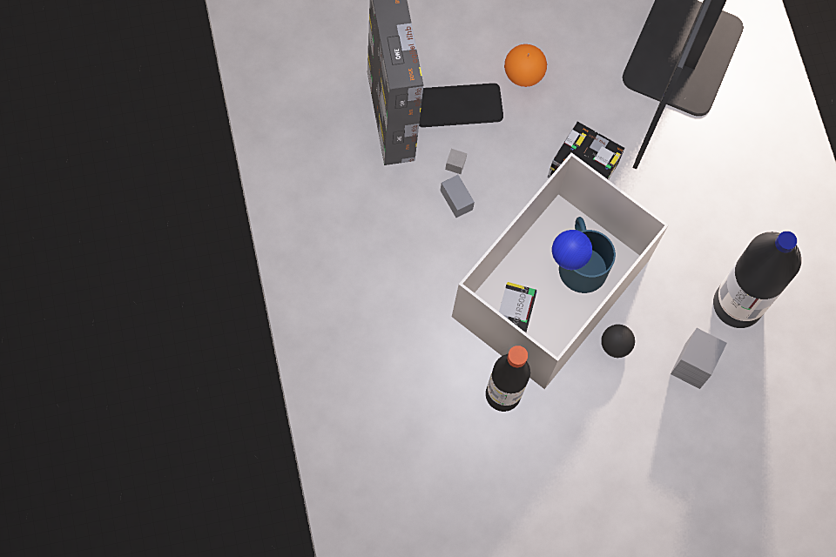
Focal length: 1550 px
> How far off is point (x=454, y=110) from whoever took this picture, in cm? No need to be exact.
275 cm.
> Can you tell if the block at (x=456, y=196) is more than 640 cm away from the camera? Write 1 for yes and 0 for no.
0
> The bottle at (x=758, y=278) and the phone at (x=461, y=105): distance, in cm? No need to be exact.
64 cm.
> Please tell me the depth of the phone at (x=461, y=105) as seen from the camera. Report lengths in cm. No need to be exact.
276 cm.
